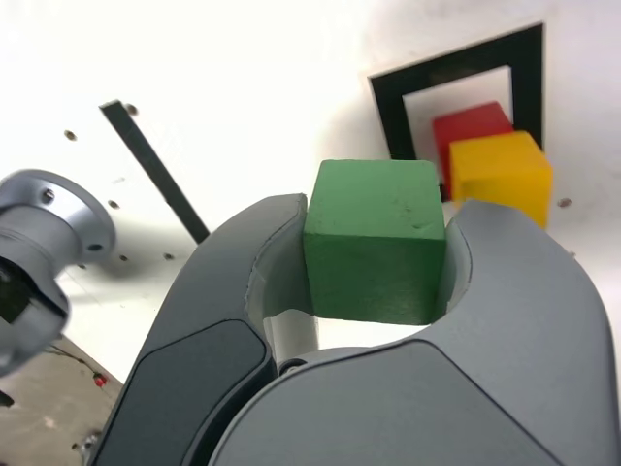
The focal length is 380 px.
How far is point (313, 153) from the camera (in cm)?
27.5
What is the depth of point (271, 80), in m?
0.24
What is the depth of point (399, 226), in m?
0.10
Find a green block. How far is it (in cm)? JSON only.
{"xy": [374, 244], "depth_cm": 10.2}
